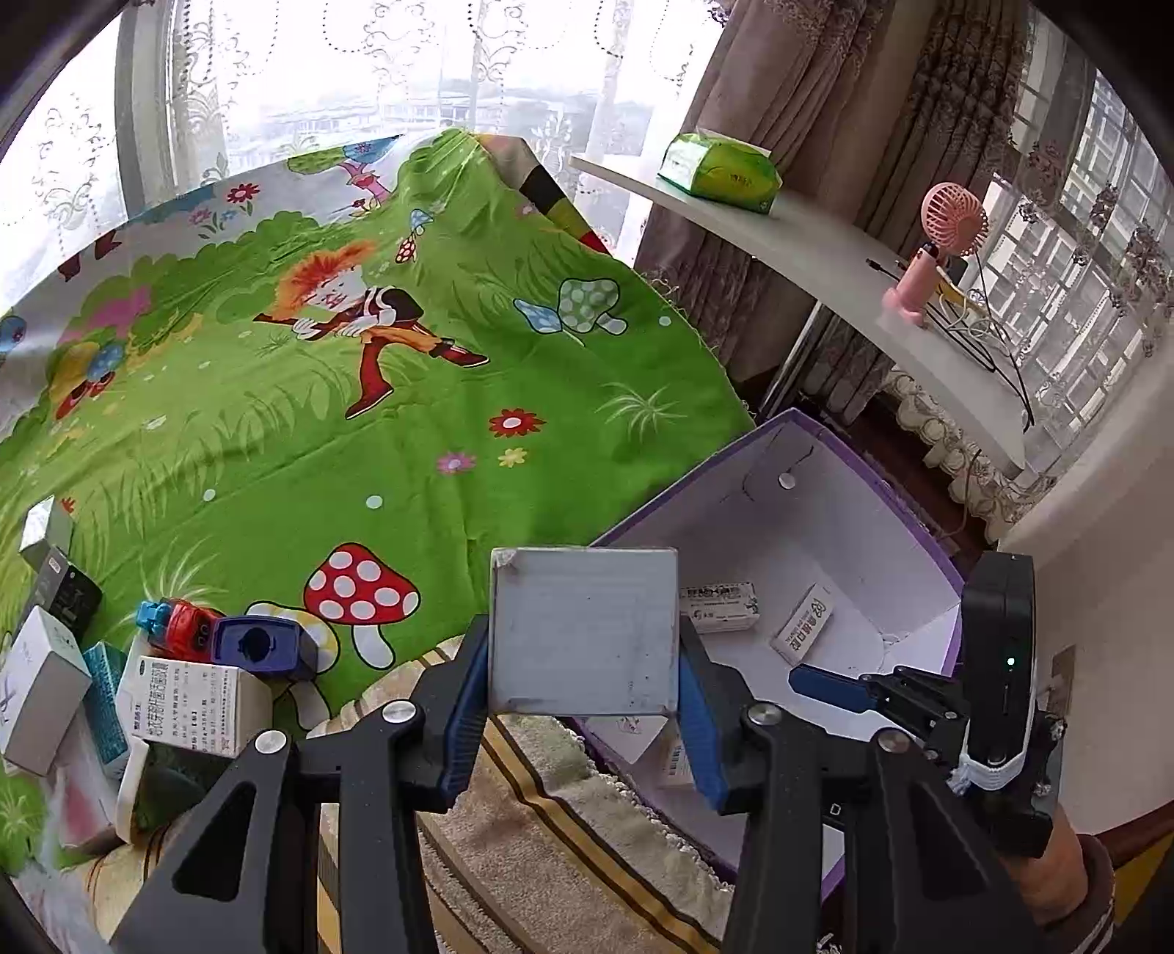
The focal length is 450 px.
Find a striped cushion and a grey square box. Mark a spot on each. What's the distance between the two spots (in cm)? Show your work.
Striped cushion: pixel (536, 845), depth ≈ 11.4 cm
Grey square box: pixel (584, 624), depth ≈ 9.9 cm
Gap across the image ≈ 8.2 cm
Depth gap = 11.4 - 9.9 = 1.5 cm
Distance = √(gap across the image² + depth gap²) = √(8.2² + 1.5²) = 8.3 cm
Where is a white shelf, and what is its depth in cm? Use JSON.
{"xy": [844, 279], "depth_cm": 39.3}
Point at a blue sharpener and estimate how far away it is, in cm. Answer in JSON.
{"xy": [261, 646], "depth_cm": 16.6}
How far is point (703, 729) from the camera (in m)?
0.080
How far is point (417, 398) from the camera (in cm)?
30.2
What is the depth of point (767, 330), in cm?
113.5
